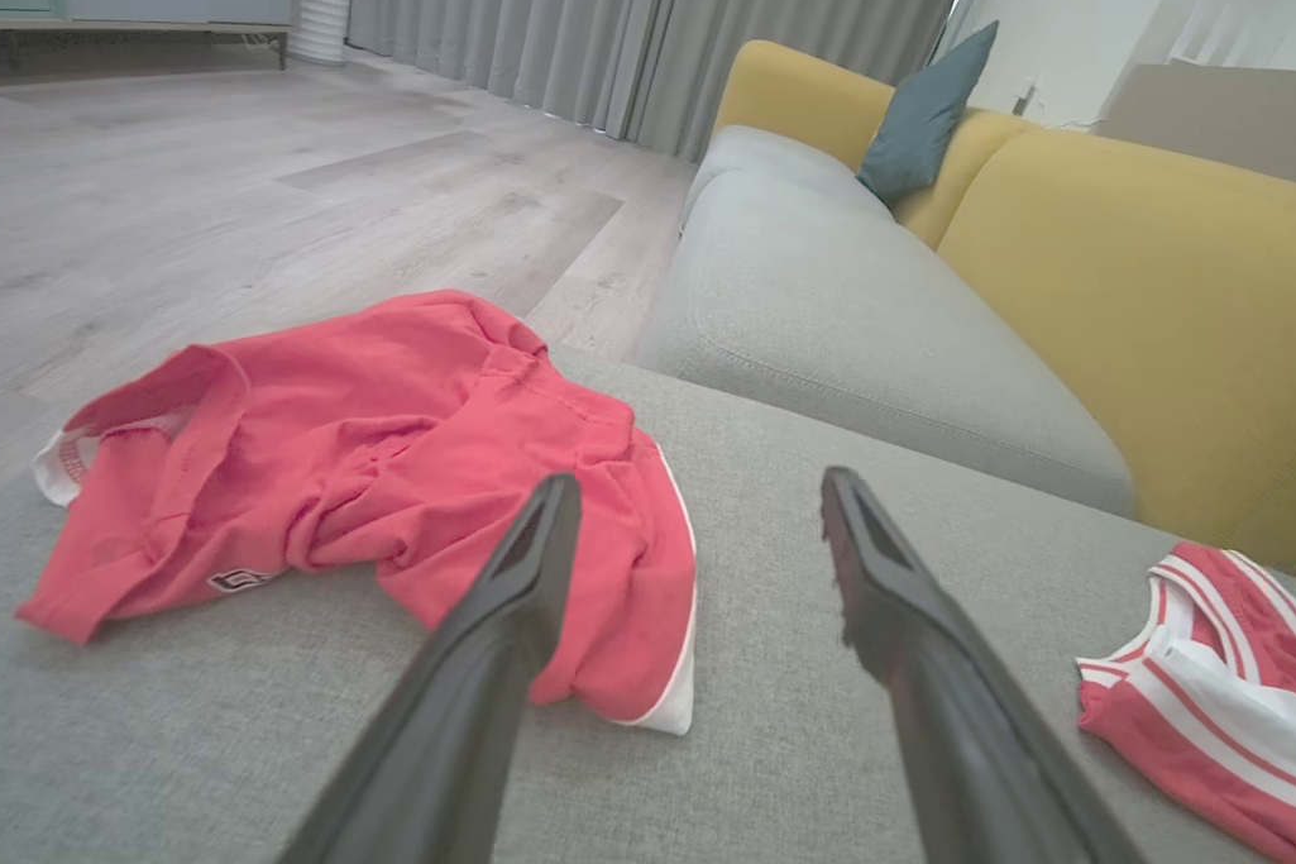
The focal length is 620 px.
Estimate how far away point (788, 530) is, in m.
0.316
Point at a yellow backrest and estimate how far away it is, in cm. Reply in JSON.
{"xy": [1261, 318], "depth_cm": 64.0}
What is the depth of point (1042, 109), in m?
1.887
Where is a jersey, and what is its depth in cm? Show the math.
Pixel: (339, 442)
Edges: (57, 434), (690, 531)
Apparent span = sqrt((690 - 57)**2 + (531 - 434)**2) = 640 px
Physical span ~ 25.0 cm
Depth = focal length * physical span / apparent span = 620 * 25.0 / 640 = 24.2 cm
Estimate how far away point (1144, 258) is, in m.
0.837
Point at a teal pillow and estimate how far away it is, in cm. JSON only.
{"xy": [902, 163], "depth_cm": 174.3}
